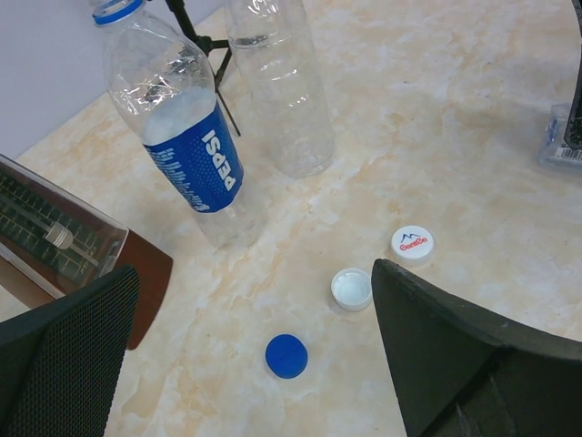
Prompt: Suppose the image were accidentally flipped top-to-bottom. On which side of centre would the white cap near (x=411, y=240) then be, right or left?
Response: right

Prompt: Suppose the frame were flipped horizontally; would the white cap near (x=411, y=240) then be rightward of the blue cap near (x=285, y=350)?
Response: no

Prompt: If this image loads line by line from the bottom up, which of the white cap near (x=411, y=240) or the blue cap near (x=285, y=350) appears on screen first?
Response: the blue cap

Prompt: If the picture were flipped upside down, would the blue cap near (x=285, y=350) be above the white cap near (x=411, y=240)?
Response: yes

